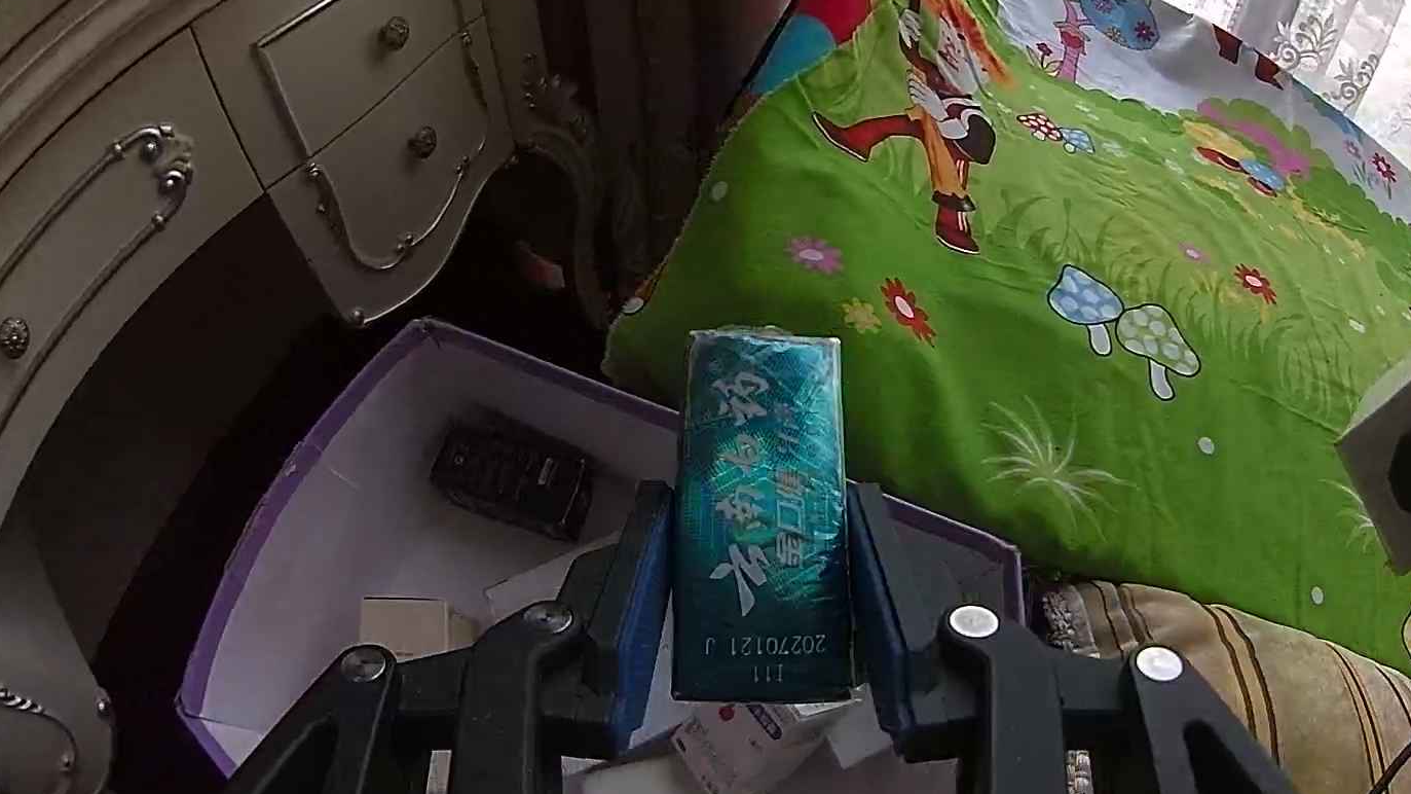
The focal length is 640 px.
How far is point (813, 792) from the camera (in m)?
0.251
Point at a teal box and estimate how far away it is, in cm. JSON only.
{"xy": [764, 608], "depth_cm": 10.0}
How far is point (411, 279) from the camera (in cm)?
53.3
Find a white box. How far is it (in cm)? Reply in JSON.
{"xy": [741, 752], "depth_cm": 22.4}
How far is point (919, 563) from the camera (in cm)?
9.4
